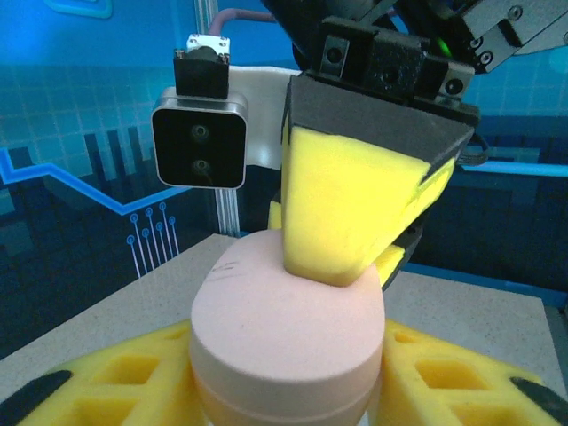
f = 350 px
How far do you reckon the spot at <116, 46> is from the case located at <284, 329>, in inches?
27.0 in
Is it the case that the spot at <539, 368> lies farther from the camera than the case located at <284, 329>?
yes
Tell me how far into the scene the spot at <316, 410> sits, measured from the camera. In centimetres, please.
5.8 cm
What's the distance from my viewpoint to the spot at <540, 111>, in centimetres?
53.9 cm
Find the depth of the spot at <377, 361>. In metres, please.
0.065 m
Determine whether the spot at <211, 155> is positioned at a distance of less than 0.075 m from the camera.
no
